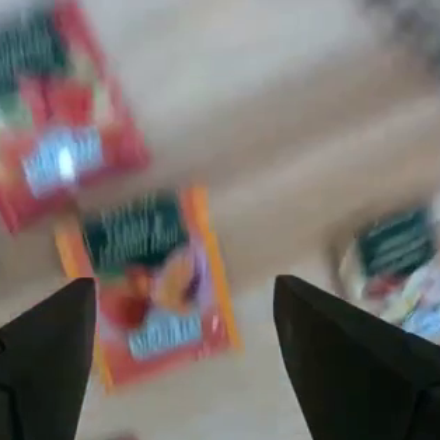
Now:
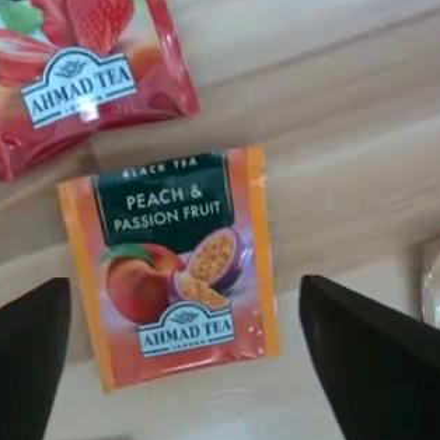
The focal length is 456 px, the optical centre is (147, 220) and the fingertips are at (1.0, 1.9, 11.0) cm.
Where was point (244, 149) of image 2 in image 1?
[190, 187]
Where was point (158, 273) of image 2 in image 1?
[137, 290]
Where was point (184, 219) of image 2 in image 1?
[151, 244]
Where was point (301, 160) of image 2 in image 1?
[233, 189]
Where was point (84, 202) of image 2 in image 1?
[74, 239]
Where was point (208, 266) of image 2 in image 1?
[174, 280]
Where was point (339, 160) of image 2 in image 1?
[262, 186]
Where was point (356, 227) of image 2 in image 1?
[284, 234]
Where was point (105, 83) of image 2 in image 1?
[80, 148]
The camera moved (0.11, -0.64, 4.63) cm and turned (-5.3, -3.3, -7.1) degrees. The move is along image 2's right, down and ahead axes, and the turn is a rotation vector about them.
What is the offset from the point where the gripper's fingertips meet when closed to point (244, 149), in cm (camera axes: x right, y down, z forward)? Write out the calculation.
Match in image 1: (190, 187)
Lens distortion: small
With the camera's turn undone = (190, 187) rotated by (5.3, 3.3, 7.1) degrees = (224, 151)
Disparity in x = 224 − 244 = -20 px
Pixels from centre = 224 − 147 = 77 px
Depth = (focal length × move right − pixels from centre × move ahead) ÷ disparity = (456 × 0.11 − 77 × 4.63) ÷ (-20) = (50.16 − 356.51) ÷ (-20) = -306.35 ÷ (-20) = 15.3 cm
Right of the camera = (x − centre x) × depth ÷ focal length = (244 − 147) × 15.3 ÷ 456 = 3.3 cm
Down from the camera = (y − centre y) × depth ÷ focal length = (149 − 220) × 15.3 ÷ 456 = -2.4 cm
From the fingertips = (right, down, depth) − fingertips = (3.3, -2.4, 15.3) − (1.0, 1.9, 11.0) = (2.3, -4.3, 4.3) cm
Would closing now pinch that exact spot? no
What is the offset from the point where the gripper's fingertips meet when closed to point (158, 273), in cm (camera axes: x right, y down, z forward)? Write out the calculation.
Match in image 1: (137, 290)
Lens distortion: small
With the camera's turn undone = (137, 290) rotated by (5.3, 3.3, 7.1) degrees = (157, 247)
Disparity in y = 247 − 273 = -26 px
Pixels from centre = 247 − 220 = 27 px
Depth = (focal length × move down − pixels from centre × move ahead) ÷ disparity = (456 × (-0.64) − 27 × 4.63) ÷ (-26) = (-291.84 − 125.01) ÷ (-26) = -416.85 ÷ (-26) = 16.0 cm
Right of the camera = (x − centre x) × depth ÷ focal length = (158 − 147) × 16.0 ÷ 456 = 0.4 cm
Down from the camera = (y − centre y) × depth ÷ focal length = (273 − 220) × 16.0 ÷ 456 = 1.9 cm
From the fingertips = (right, down, depth) − fingertips = (0.4, 1.9, 16.0) − (1.0, 1.9, 11.0) = (-0.6, 0.0, 5.0) cm
Would closing now pinch that exact spot? no
